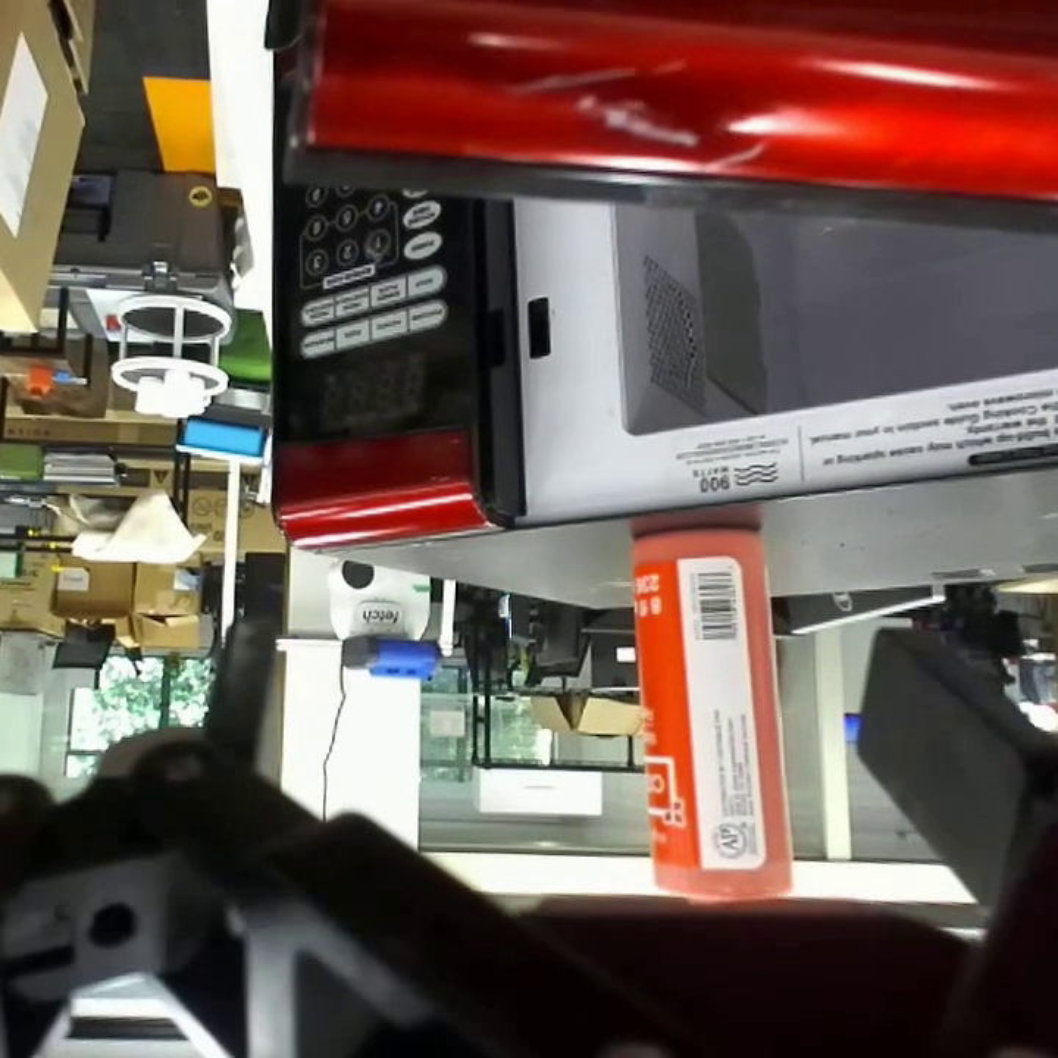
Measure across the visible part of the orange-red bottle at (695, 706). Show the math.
True size ≈ 4.7 cm
Opposite edges: (646, 711), (778, 700)
Size in pixels = √((778 - 646)² + (711 - 700)²) = 132 px
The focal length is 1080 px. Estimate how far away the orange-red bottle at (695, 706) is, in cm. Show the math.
Depth = focal length × true size / size in pixels = 1080 × 4.7 / 132 = 38.5 cm
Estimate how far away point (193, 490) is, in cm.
356.2
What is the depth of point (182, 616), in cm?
387.6
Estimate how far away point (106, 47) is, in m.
2.213
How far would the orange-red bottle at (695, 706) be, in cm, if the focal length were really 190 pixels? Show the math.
Depth = focal length × true size / size in pixels = 190 × 4.7 / 132 = 6.8 cm
